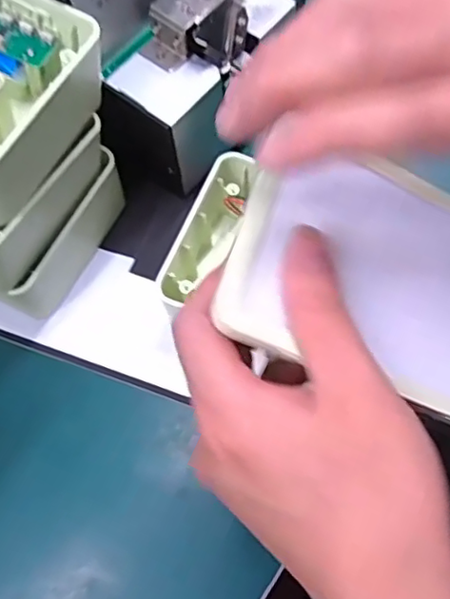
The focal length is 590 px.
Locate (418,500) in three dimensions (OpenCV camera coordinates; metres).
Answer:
(0.062, 0.064, 0.186)

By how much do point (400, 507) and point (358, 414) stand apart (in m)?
0.031

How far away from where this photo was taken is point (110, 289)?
0.386 m

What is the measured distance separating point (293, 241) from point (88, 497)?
8.88 inches

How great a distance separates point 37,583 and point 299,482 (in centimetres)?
20.9

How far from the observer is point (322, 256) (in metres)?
0.212

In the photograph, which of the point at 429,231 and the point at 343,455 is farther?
the point at 429,231

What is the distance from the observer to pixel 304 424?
189 millimetres

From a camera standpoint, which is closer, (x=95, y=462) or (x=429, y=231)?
(x=429, y=231)

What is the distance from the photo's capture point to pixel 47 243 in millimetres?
353

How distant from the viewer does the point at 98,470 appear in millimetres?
367

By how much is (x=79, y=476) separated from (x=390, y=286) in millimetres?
230

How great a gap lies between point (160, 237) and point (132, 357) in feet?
0.260

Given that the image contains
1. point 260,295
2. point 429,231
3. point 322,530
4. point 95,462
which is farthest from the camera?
point 95,462

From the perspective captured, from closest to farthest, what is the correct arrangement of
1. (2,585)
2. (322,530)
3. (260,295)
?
(322,530) → (260,295) → (2,585)

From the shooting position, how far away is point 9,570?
0.334m

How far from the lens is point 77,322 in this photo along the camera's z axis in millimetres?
381

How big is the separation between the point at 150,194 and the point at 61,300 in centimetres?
9.0

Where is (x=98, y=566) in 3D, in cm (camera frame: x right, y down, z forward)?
(-6.5, 14.1, 32.8)

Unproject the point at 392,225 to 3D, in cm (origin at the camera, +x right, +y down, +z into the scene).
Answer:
(7.0, -3.1, 24.0)

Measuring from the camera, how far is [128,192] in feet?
1.332

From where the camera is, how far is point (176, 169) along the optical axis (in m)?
0.368

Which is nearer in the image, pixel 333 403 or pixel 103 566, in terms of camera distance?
pixel 333 403
